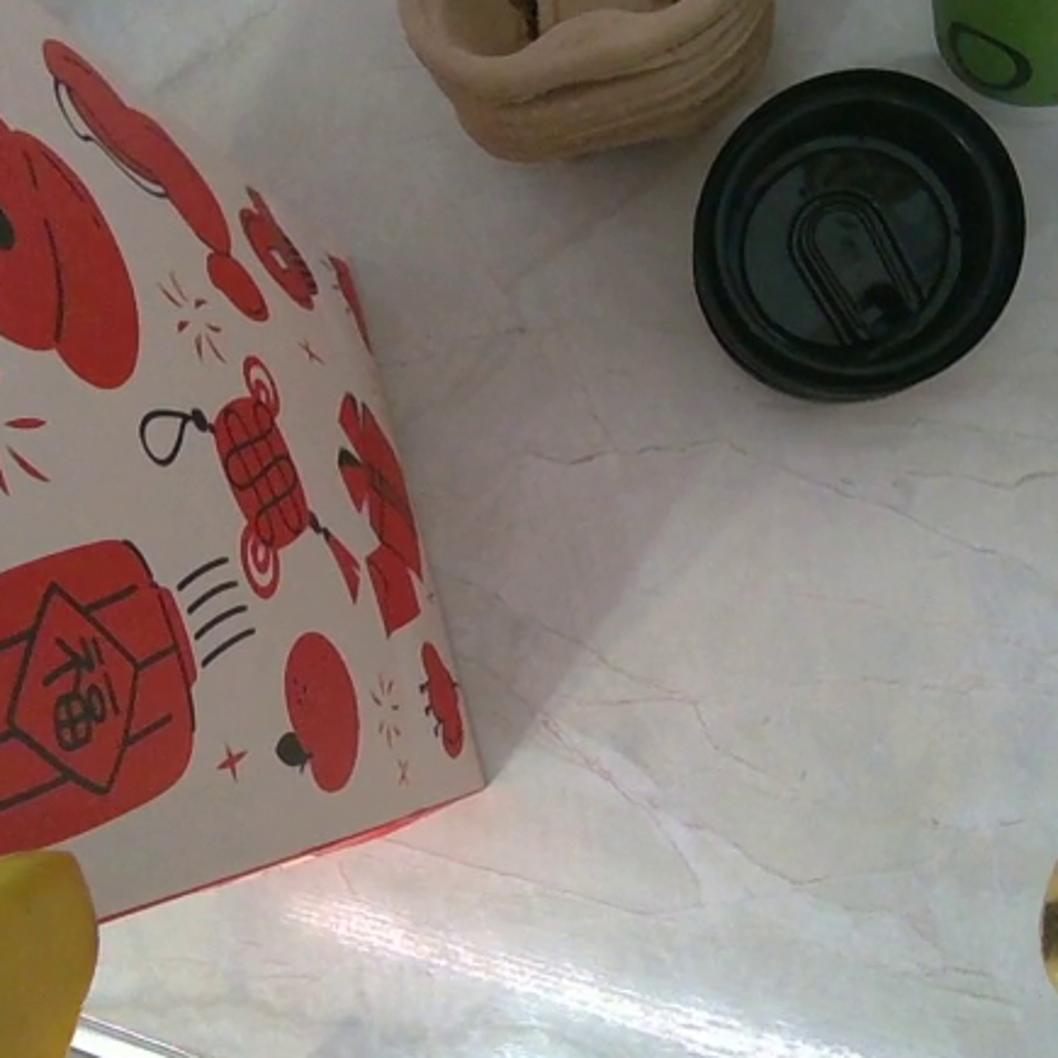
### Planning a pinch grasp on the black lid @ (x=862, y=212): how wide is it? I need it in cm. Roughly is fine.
About 9cm, judging by the image.

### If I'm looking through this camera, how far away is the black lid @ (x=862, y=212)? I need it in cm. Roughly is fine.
I'd estimate 28cm.

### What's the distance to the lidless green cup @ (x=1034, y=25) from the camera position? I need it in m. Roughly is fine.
0.24m, roughly.

